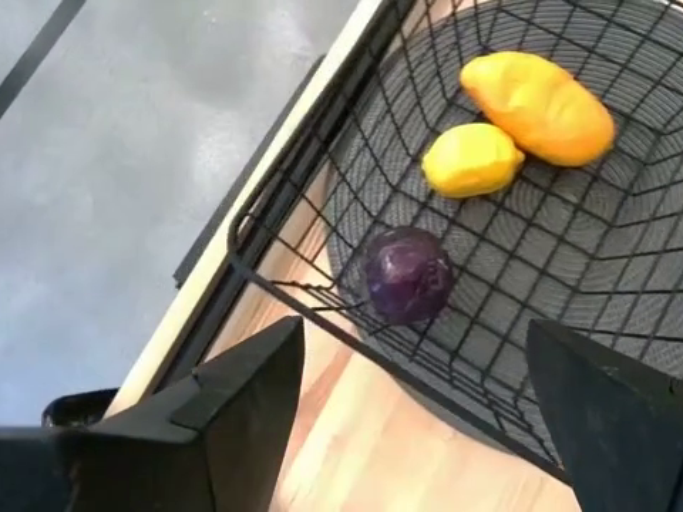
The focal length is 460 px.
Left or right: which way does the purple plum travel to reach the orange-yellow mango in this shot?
right
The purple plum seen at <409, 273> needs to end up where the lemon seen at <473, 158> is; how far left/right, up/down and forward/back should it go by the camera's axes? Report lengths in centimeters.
right: 4.5 centimeters, up: 7.7 centimeters, forward: 2.5 centimeters
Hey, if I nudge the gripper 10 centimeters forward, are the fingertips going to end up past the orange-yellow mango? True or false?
false
